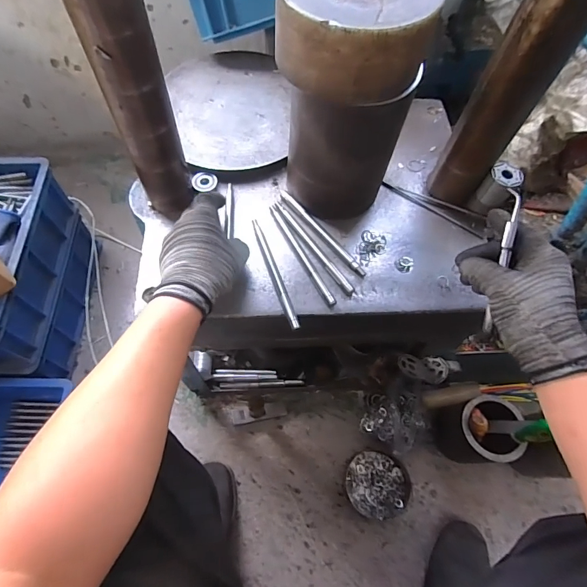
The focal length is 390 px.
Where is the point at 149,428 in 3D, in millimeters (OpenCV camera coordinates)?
(-125, 116, 330)

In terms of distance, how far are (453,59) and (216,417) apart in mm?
881

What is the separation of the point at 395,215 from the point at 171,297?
1.092ft

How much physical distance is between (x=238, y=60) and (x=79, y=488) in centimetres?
65.2

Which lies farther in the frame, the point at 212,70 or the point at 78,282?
the point at 78,282

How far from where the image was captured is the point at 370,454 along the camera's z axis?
0.824m

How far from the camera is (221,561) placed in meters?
0.421

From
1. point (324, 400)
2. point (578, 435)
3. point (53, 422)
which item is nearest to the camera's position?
point (53, 422)

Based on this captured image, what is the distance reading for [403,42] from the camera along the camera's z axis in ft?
1.068

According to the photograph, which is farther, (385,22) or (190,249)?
(190,249)

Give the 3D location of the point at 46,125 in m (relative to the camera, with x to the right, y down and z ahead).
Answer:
(-0.702, -0.477, 1.053)

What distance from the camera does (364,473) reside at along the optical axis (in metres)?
0.804

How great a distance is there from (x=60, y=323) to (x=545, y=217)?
3.097 ft

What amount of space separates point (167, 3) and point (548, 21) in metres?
0.812

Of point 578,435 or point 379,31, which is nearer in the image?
point 379,31

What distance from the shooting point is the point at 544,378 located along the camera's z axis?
0.372m

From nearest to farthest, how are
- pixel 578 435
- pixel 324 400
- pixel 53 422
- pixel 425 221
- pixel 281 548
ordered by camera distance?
pixel 53 422 → pixel 578 435 → pixel 425 221 → pixel 281 548 → pixel 324 400

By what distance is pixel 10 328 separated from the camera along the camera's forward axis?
0.650 metres

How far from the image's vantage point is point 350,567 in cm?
74.2

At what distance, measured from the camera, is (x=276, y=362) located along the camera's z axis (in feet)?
2.740

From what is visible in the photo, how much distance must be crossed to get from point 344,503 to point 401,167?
637 mm

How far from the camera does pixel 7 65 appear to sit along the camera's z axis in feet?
2.955

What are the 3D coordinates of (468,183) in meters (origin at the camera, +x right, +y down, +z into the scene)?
(0.228, -0.145, 0.525)
